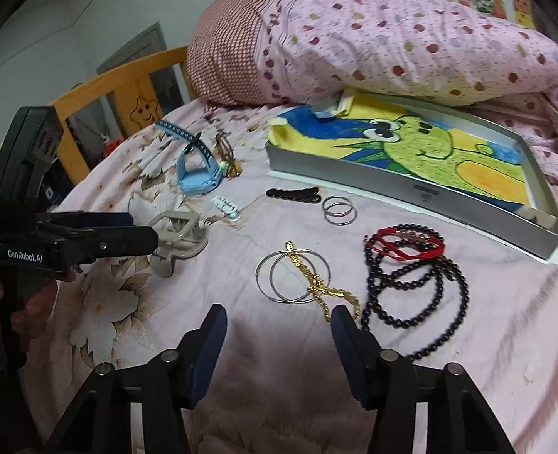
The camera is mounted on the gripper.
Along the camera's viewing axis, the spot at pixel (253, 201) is 24.3 cm out.
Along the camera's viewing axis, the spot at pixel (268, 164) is 29.7 cm out.
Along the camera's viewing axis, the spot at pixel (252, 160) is 31.1 cm out.
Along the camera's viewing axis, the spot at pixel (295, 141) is 30.1 cm out.
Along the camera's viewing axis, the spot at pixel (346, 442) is 8.2 cm out.
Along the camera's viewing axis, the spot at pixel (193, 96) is 63.1 cm out.
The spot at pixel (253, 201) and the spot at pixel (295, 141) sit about 11.5 cm from each other.
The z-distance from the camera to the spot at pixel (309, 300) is 15.2 cm.
